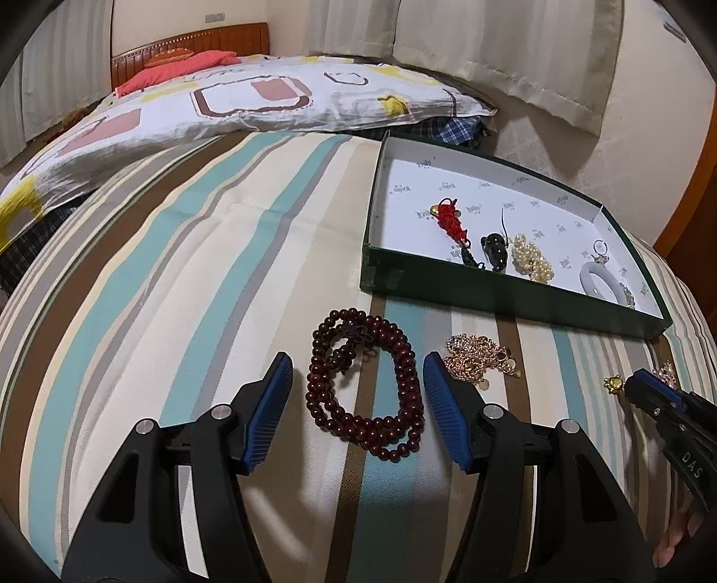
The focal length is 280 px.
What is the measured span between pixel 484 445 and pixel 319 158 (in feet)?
0.989

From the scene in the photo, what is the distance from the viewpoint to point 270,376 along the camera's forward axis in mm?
98

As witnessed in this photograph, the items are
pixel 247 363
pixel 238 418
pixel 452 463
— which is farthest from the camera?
pixel 247 363

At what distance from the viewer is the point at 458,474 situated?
0.100m

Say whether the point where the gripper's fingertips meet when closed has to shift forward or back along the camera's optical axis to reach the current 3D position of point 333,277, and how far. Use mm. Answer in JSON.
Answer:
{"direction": "forward", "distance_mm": 38}

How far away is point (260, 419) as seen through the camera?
75 mm

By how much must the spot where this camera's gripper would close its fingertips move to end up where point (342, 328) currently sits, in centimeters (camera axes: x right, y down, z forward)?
(-0.8, -1.5, 0.7)

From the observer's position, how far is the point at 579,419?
116 mm

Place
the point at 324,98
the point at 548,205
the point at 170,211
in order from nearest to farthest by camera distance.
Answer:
the point at 170,211, the point at 548,205, the point at 324,98

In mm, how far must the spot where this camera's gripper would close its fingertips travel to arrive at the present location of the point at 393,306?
43

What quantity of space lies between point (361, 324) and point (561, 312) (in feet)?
0.454

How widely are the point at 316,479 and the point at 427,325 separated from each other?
0.101 metres

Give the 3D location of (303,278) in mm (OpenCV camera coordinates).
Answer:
(-33, -7, 165)

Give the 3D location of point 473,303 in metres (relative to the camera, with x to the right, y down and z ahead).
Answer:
(0.070, 0.009, 0.159)

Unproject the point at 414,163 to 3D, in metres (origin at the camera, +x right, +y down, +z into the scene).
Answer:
(0.065, -0.145, 0.293)

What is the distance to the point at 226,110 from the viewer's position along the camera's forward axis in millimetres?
393

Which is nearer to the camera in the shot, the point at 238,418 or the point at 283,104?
the point at 238,418

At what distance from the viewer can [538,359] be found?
0.144 m

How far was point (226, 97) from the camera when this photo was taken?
42.0 cm

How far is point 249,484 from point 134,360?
93 mm

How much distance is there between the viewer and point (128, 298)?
13.7 cm

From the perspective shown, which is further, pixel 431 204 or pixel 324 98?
pixel 324 98

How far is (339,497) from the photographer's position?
0.091 meters

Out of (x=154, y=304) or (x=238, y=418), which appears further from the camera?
(x=154, y=304)

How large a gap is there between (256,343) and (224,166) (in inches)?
9.08

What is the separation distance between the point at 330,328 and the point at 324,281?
0.037 meters

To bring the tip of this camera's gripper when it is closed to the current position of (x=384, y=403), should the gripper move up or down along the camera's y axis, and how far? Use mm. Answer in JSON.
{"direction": "down", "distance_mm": 19}
